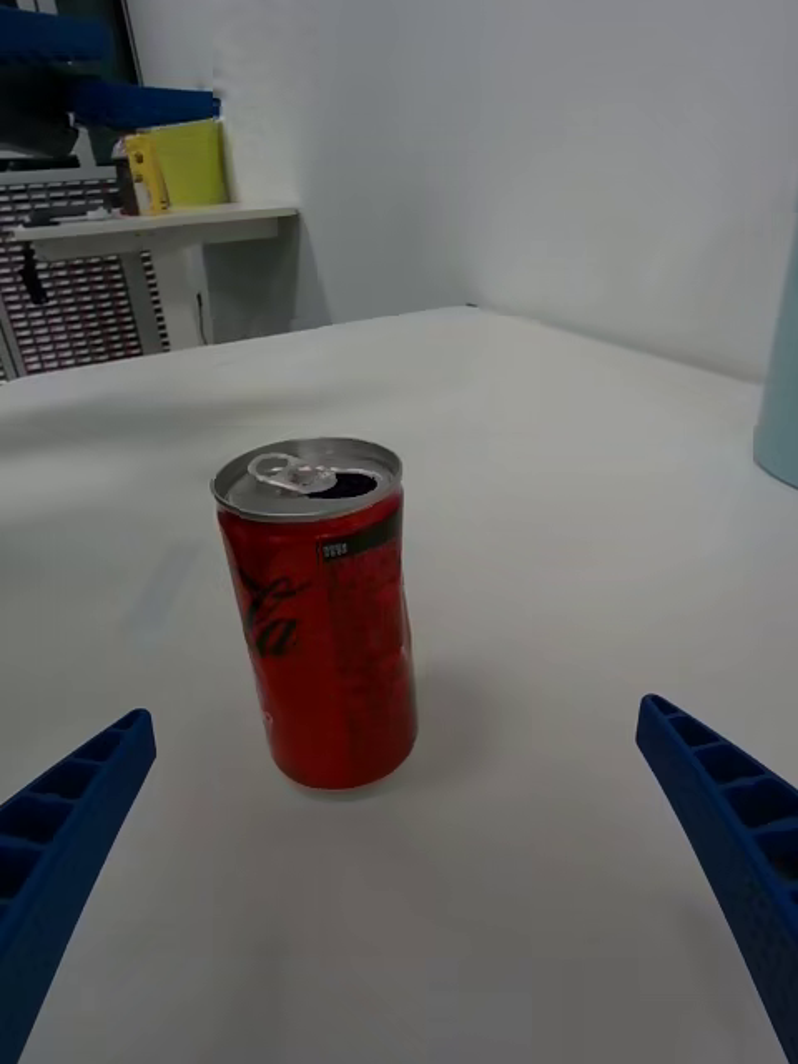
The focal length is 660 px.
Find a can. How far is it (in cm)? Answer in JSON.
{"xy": [315, 556], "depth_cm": 16.3}
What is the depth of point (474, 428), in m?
0.492
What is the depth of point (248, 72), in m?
1.549
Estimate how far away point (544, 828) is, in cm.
19.4
